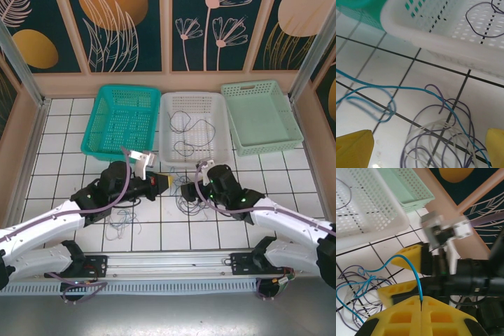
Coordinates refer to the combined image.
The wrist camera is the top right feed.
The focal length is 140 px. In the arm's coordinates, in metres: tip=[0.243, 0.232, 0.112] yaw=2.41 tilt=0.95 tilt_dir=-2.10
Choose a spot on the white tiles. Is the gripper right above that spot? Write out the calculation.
White tiles: at (496, 105)
Going straight down, the gripper lands at: (449, 144)
Offset right in the image ≈ 0.067 m
Offset up in the image ≈ 0.047 m
Image right, in the arm's axes = (cos(yaw), sin(yaw)) = (cos(2.41), sin(2.41)) = (-0.744, 0.668)
Image up, in the arm's axes = (-sin(yaw), cos(yaw)) = (-0.668, -0.744)
Move = offset right · image right + offset up · image up = 0.067 · (-0.744, 0.668) + 0.047 · (-0.668, -0.744) = (-0.081, 0.010) m
Goal = tip + move = (0.243, 0.232) + (-0.081, 0.010) = (0.162, 0.242) m
Length of the move = √((-0.081)² + 0.010²) = 0.082 m
Lined up (within 0.02 m)? 0.082 ≥ 0.02, so no
